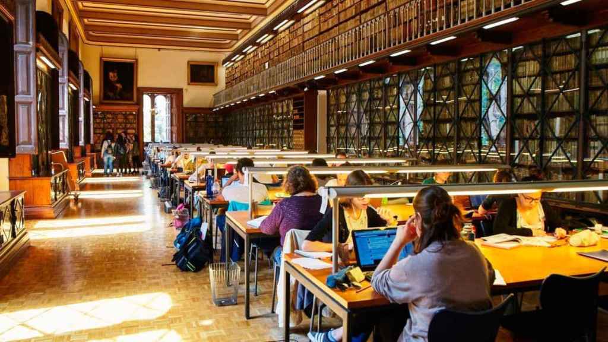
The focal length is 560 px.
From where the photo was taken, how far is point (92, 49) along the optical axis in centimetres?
2439

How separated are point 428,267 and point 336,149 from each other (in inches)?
443

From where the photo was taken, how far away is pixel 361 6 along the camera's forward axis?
1170 centimetres

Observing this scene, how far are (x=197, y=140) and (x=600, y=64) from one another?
71.6 ft

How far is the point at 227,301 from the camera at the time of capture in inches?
180

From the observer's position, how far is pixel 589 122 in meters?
6.38

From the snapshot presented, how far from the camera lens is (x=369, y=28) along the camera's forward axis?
10250mm

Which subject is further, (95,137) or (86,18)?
(95,137)

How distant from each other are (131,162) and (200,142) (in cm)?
511

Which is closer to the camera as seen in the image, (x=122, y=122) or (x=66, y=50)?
(x=66, y=50)

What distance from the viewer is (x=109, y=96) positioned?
2441 cm

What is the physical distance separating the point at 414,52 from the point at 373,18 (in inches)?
50.9

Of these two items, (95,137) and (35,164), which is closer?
(35,164)

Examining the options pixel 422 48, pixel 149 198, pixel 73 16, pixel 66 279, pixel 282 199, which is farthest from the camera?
pixel 73 16

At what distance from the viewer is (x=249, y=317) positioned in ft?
13.9

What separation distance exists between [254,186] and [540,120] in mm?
3805

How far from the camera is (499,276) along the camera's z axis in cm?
277

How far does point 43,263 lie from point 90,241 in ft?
4.10

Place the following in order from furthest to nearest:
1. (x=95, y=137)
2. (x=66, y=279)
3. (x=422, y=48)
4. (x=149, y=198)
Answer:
(x=95, y=137)
(x=149, y=198)
(x=422, y=48)
(x=66, y=279)

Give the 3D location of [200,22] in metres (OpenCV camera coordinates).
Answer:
(-3.91, -5.64, 21.33)

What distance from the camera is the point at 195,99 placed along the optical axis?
25984 mm

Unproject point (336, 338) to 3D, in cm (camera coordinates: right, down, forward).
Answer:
(16, 83, 280)

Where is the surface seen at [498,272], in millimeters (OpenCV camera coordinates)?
(978, 512, 2828)
